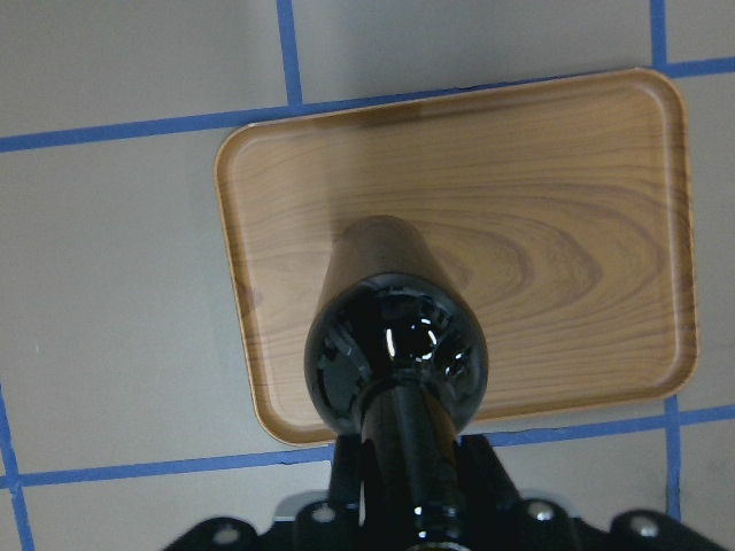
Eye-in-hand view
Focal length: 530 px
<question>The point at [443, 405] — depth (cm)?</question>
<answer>17.3cm.</answer>
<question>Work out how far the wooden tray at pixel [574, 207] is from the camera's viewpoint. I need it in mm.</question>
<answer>362mm.</answer>
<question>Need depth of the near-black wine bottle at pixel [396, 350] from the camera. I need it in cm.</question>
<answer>18.1cm.</answer>
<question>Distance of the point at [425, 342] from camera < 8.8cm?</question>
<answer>No.</answer>
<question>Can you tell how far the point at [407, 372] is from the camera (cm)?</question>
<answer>17.7cm.</answer>
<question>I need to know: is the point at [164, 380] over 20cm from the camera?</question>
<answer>Yes.</answer>
